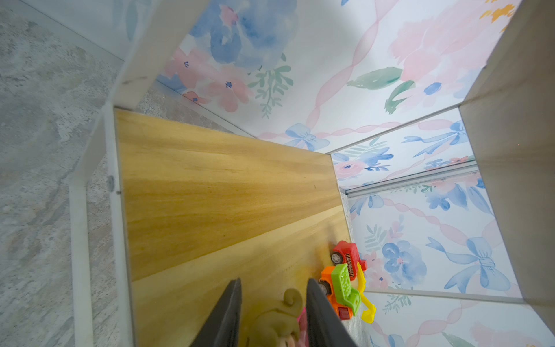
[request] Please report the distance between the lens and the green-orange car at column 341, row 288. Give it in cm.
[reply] ~19.1 centimetres
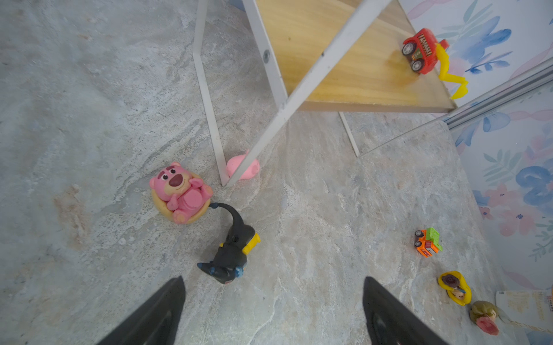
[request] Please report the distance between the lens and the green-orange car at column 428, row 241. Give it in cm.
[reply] ~37.5 centimetres
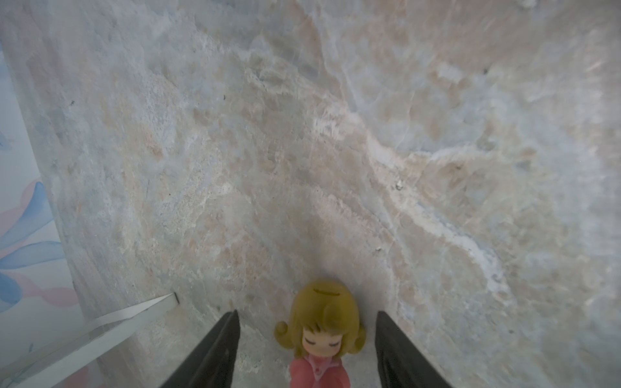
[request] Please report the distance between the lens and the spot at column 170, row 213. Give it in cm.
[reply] ~19.1 centimetres
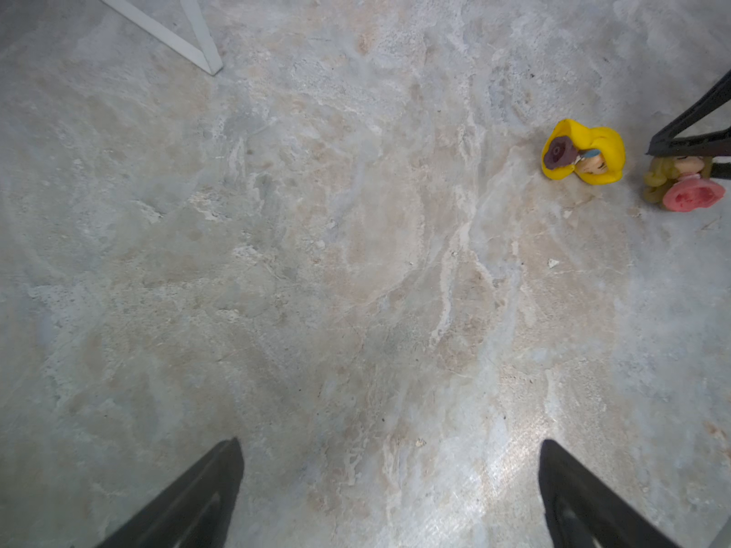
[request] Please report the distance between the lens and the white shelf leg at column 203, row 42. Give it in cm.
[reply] ~23.9 centimetres
